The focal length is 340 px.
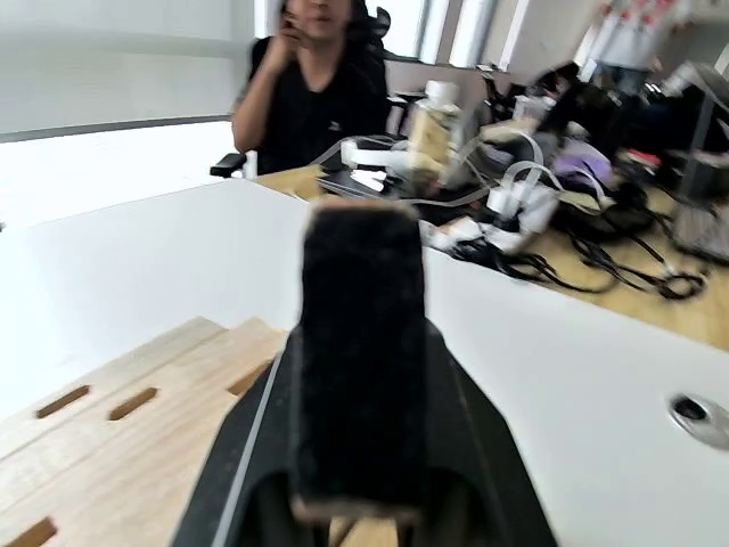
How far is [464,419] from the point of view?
0.07 meters

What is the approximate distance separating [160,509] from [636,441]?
0.32 m

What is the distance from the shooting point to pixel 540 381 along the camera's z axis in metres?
0.30

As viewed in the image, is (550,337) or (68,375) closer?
(68,375)

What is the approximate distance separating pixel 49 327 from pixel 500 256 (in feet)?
1.64

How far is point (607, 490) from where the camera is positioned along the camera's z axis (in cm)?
22.8

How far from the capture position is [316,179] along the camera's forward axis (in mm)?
726

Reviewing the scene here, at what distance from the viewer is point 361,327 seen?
0.06 metres

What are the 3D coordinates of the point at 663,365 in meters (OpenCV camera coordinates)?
(0.288, 0.069, 0.331)

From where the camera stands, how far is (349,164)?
755 millimetres

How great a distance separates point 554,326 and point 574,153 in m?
0.71

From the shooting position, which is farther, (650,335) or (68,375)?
(650,335)

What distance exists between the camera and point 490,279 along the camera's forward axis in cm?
43.8

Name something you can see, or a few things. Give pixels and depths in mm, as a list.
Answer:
- boards (172, 399): 231 mm

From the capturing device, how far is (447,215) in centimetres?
57.8

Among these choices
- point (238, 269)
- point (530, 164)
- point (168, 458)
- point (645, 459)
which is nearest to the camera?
point (168, 458)

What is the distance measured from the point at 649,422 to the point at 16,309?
1.885 ft

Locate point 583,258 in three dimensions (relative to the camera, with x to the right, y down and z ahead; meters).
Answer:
(0.333, -0.053, 0.524)
